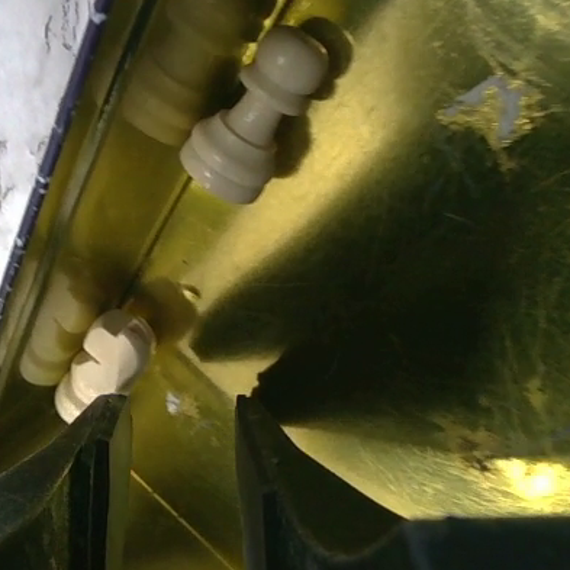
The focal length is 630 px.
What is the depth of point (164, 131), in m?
0.107
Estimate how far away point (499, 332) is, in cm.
10.8
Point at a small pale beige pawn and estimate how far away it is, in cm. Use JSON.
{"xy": [228, 154], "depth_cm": 10.3}
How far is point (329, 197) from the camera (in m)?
0.114
